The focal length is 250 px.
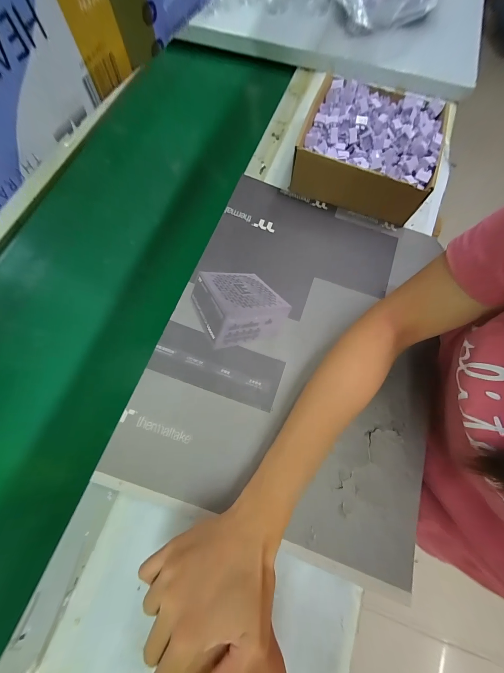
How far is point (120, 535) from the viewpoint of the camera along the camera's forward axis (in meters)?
0.261

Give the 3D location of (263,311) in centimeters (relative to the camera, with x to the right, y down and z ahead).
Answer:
(1.6, -3.2, 35.8)

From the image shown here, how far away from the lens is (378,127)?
1.380ft

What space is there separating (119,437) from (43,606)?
180 millimetres

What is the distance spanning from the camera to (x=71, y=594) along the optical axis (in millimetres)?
246

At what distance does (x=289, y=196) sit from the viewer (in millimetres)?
436

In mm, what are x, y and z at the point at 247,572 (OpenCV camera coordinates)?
(-3, 184, 176)

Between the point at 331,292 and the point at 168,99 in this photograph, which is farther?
the point at 168,99

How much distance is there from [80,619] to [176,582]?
17.6 cm

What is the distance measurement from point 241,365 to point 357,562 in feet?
0.843

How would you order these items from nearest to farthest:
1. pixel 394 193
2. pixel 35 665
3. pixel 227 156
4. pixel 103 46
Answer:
pixel 103 46 → pixel 35 665 → pixel 394 193 → pixel 227 156

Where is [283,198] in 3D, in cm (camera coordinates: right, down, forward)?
(5.2, -22.5, 43.1)

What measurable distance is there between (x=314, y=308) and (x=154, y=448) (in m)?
0.278

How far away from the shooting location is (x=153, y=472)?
0.908 feet

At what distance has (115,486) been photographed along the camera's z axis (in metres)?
0.268

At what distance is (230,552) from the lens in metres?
0.183

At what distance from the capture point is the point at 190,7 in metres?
0.190

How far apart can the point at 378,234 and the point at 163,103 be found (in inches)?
24.07

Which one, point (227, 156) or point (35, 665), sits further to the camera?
point (227, 156)

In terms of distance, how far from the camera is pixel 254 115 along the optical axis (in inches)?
27.53

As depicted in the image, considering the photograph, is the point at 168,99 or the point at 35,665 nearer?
the point at 35,665

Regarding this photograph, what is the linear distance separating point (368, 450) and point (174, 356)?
271mm

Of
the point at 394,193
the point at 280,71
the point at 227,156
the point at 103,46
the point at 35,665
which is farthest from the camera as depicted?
the point at 227,156
